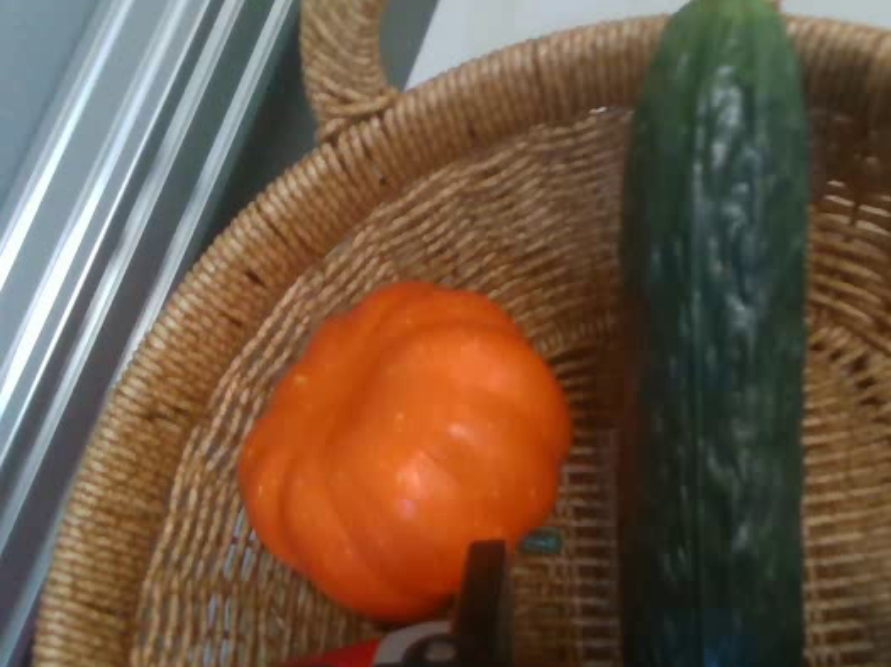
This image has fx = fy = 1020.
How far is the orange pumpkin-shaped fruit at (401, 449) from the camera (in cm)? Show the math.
Real size: about 7.1 cm
Edge pixels: (277, 556), (529, 341)
Apparent size = sqrt((529 - 277)^2 + (556 - 341)^2) = 331 px
Depth = focal length * real size / apparent size = 1020 * 7.1 / 331 = 21.9 cm
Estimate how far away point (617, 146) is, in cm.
24.7
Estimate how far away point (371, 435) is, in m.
0.207
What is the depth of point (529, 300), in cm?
26.7
